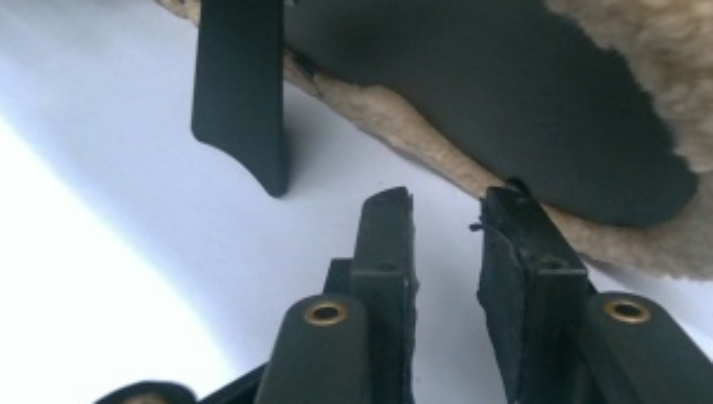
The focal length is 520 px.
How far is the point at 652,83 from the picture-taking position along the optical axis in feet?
0.26

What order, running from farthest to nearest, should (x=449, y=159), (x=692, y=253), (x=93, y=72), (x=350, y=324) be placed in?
(x=93, y=72) > (x=449, y=159) > (x=692, y=253) > (x=350, y=324)

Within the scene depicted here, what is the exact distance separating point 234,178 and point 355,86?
5.5 centimetres

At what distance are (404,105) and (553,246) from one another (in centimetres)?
10.1

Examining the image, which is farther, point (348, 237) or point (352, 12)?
point (348, 237)

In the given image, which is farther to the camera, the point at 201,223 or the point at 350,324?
the point at 201,223

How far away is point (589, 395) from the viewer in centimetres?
7.1

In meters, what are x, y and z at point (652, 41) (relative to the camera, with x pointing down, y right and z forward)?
(-0.024, 0.045, 0.073)

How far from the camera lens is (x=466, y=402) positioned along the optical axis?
0.464 ft

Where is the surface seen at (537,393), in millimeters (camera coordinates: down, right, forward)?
(30, 29, 79)

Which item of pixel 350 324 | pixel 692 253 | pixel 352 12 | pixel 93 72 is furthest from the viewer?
pixel 93 72

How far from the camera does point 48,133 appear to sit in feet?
0.69

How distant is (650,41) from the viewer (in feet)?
0.24

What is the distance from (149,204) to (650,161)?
0.524 ft

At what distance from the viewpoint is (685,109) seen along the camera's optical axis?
0.08 metres

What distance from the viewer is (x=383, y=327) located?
0.08 meters

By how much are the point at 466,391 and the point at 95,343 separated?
11.0 cm

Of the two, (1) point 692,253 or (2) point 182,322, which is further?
(2) point 182,322

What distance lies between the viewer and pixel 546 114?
0.397ft

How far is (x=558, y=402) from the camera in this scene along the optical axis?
79 mm

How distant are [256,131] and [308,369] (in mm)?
134

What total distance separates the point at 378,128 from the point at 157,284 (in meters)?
0.09

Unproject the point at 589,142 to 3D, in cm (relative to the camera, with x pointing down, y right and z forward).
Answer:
(-1.4, 5.5, 11.7)
